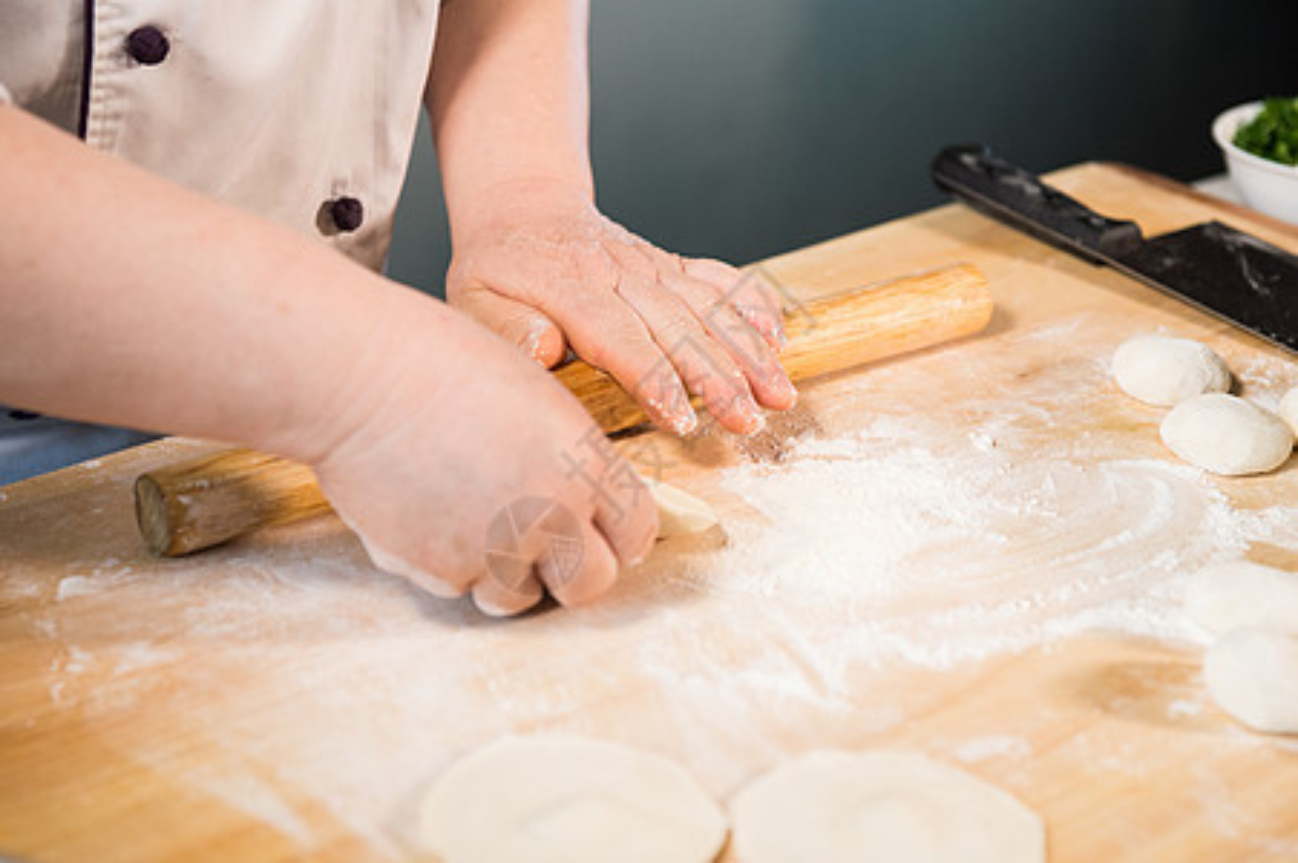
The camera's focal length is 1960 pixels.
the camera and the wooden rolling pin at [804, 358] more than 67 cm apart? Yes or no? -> yes
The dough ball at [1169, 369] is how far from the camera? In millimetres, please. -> around 906 mm
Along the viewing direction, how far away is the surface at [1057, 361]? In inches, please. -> around 37.4 in
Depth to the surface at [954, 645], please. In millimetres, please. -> around 761 mm
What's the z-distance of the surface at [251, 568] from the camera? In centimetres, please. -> around 80.4 cm
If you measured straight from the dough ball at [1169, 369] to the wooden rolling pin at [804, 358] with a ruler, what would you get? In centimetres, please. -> around 16.9 cm
